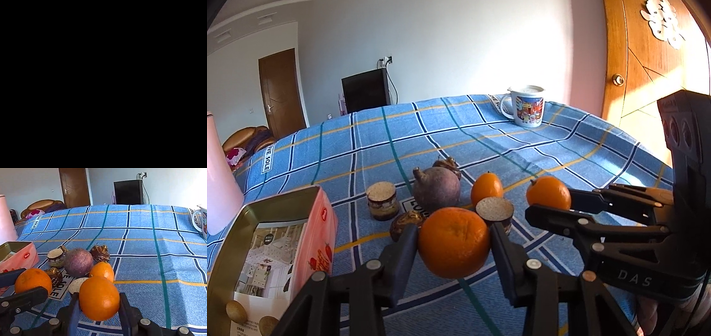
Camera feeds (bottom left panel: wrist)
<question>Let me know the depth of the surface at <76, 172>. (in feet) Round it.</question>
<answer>12 ft.</answer>
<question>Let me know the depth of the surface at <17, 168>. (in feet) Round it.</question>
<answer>10 ft.</answer>
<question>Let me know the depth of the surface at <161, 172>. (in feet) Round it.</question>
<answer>4 ft.</answer>
